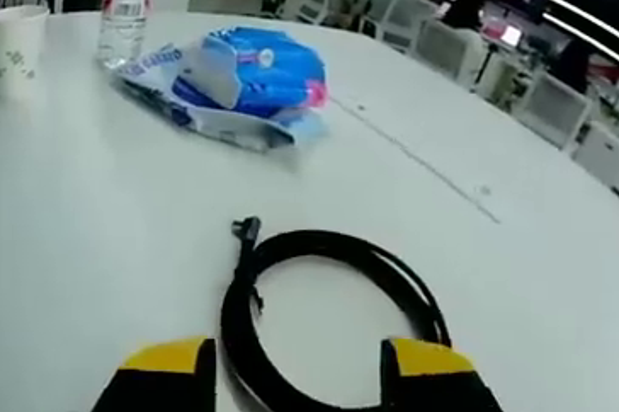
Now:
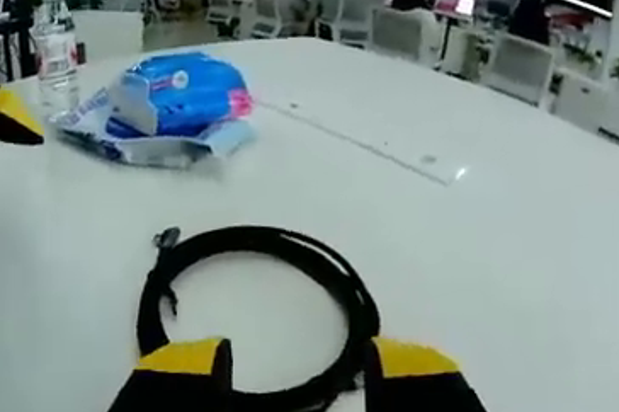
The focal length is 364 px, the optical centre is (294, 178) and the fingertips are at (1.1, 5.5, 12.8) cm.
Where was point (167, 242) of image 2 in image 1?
[249, 233]
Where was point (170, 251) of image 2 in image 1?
[255, 245]
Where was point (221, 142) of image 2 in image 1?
[301, 133]
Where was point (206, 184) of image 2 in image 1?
[280, 174]
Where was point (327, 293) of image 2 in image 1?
[405, 318]
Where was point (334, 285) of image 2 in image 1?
[412, 311]
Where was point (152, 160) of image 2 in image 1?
[224, 135]
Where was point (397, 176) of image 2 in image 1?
[451, 200]
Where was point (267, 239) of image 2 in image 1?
[352, 249]
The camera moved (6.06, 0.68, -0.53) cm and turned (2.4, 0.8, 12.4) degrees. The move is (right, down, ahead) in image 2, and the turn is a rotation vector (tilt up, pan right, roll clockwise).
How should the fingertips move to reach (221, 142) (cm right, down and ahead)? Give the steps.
Match in image 1: (301, 133)
Lens distortion: small
With the camera's turn undone = (301, 133) rotated by (-2.4, -0.8, -12.4) degrees = (288, 148)
Shift in x = 288 − 221 = 67 px
Pixels from centre = 288 − 294 = -6 px
Depth = (focal length × move right − pixels from centre × move ahead) / shift = (364 × 6.06 − (-6) × (-0.53)) / 67 = (2205.84 − 3.18) / 67 = 2202.66 / 67 = 32.9 cm
Right of the camera ≈ -6.7 cm
Down from the camera ≈ -3.4 cm
From the fingertips = (right, down, depth) − fingertips = (-6.7, -3.4, 32.9) − (1.1, 5.5, 12.8) = (-7.8, -8.9, 20.1) cm
Between the fingers? no
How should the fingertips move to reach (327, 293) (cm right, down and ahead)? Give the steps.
Match in image 1: (405, 318)
Lens distortion: too large to triangulate
Depth ≈ 21.0 cm
Right of the camera ≈ 2.0 cm
Down from the camera ≈ 6.9 cm
From the fingertips = (right, down, depth) − fingertips = (2.0, 6.9, 21.0) − (1.1, 5.5, 12.8) = (0.9, 1.4, 8.2) cm
Between the fingers? no
